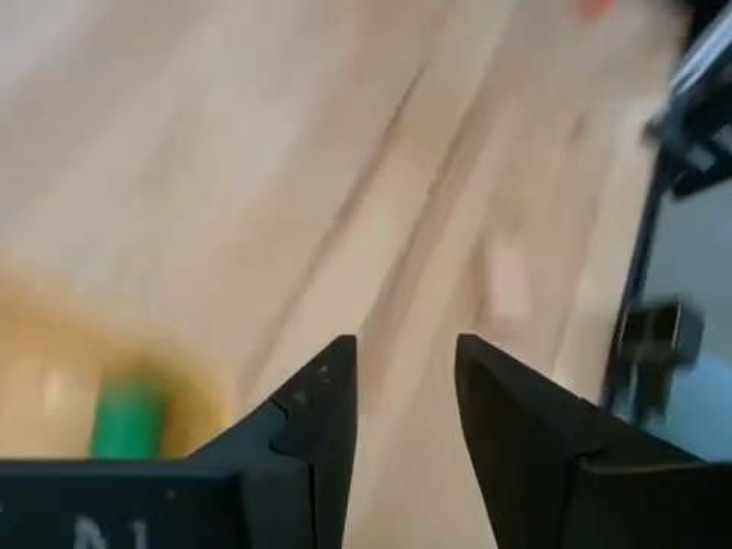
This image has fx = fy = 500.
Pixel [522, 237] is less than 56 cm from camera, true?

Yes

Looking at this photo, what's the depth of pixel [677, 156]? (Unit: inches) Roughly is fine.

19 in

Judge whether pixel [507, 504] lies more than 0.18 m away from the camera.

No

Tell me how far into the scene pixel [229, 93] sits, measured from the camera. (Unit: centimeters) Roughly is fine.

31 cm

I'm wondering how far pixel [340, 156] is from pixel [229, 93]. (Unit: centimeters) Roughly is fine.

8 cm

